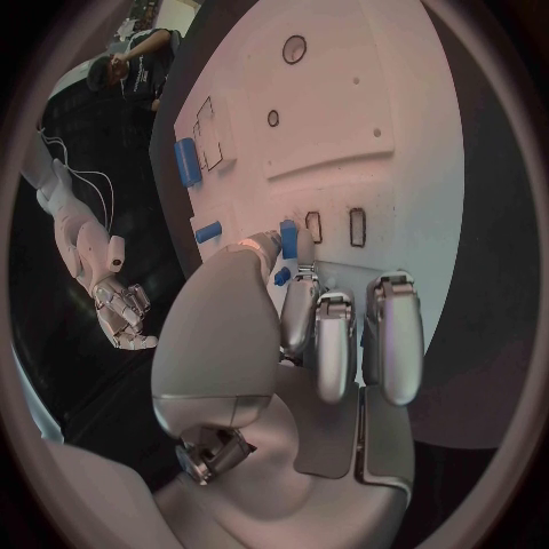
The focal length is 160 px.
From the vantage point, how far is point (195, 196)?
25.5 centimetres

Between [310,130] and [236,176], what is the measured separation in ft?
0.351

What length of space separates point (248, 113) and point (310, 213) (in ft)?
0.349

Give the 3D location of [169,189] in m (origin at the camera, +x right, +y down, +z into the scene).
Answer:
(-0.290, -0.186, 0.340)

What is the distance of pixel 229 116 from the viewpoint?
140mm

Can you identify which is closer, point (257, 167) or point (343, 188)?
point (343, 188)

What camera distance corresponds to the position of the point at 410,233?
0.088 metres

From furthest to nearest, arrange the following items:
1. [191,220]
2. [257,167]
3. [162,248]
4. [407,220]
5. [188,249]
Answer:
[162,248] → [188,249] → [191,220] → [257,167] → [407,220]

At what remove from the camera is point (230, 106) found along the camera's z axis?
0.134m

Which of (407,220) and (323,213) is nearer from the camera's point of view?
(407,220)

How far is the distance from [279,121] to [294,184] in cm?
4.7

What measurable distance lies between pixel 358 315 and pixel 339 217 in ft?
0.267

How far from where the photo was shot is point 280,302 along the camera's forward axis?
0.208 metres

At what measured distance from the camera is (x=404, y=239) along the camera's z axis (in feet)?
0.304

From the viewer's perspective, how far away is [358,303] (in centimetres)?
14.0

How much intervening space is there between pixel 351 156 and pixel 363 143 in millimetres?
11

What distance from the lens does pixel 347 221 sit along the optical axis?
111 mm

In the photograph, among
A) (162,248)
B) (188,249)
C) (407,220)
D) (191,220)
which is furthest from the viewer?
(162,248)

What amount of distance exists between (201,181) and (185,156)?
4.5 centimetres

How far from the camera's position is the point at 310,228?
134mm

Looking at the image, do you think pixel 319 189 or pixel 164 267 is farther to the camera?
pixel 164 267

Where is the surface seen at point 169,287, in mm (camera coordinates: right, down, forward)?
(-757, 71, 950)

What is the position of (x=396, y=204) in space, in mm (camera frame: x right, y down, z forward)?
(85, -41, 88)
